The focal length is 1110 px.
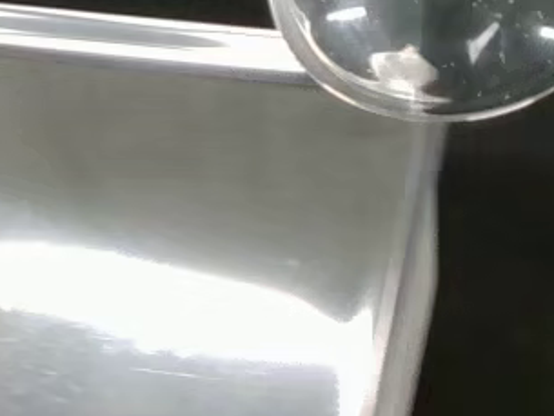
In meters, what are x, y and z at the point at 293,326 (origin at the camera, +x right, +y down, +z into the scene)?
(0.003, 0.024, 0.226)

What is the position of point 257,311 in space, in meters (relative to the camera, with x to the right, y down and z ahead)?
(-0.004, 0.022, 0.229)

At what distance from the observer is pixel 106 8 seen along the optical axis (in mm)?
311

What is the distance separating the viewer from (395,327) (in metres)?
0.224

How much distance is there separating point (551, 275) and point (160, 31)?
0.123 m

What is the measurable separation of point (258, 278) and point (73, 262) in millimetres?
41

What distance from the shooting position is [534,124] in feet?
0.879

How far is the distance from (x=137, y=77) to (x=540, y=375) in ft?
0.421

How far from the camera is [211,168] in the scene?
260mm

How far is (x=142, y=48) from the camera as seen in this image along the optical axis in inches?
11.49

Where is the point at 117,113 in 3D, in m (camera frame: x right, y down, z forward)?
(-0.039, -0.023, 0.276)

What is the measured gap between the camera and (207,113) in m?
0.273

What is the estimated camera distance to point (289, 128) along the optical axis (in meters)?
0.267

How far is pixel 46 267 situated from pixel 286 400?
6.4cm

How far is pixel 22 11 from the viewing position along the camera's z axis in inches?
12.04

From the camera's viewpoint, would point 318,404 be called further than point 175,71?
No

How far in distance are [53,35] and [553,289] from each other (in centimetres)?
14.8

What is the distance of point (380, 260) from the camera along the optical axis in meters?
0.237

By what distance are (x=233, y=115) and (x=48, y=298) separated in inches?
2.65
